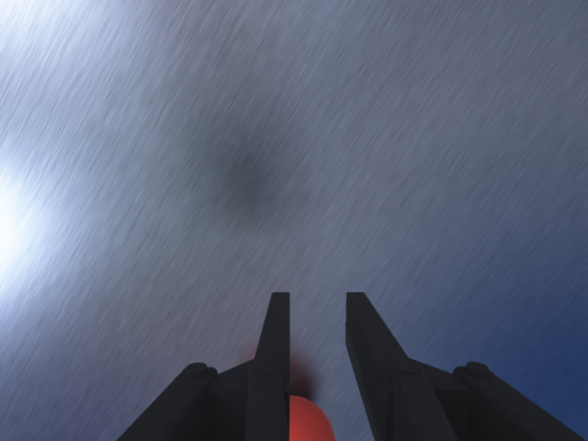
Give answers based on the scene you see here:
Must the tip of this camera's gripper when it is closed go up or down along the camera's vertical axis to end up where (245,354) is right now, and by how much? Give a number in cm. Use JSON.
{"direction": "down", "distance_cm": 5.1}

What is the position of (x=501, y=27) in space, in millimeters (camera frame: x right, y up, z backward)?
(121, 113, -230)

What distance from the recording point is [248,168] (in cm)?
22.9

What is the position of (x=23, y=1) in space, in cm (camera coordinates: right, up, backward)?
(-13.2, 10.7, -19.2)

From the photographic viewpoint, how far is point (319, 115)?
0.227 m

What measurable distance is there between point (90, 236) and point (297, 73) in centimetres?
14.9

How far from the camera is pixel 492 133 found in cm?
24.6

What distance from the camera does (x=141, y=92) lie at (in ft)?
0.690

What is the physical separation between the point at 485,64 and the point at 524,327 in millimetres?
186

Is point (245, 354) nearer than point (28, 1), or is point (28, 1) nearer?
point (28, 1)

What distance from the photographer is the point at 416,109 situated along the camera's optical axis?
235mm

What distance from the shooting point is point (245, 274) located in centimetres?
24.4

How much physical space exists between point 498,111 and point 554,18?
0.060 m

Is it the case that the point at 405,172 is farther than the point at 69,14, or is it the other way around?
the point at 405,172

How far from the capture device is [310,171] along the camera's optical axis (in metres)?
0.234

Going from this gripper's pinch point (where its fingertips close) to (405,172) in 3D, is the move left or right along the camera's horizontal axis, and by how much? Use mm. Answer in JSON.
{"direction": "right", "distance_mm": 60}

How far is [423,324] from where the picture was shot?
10.76 inches

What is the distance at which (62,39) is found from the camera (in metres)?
0.199

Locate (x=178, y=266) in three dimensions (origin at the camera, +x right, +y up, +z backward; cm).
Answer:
(-6.9, -2.8, -23.7)

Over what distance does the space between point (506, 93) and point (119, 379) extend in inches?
11.76

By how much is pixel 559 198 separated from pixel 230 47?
23.3 centimetres

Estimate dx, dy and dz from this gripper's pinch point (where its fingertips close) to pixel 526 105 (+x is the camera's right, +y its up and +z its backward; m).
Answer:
(0.135, 0.108, -0.098)

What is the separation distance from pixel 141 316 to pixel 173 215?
0.067 metres

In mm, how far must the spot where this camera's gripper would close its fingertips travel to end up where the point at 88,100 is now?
165

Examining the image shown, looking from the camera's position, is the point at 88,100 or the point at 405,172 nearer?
the point at 88,100
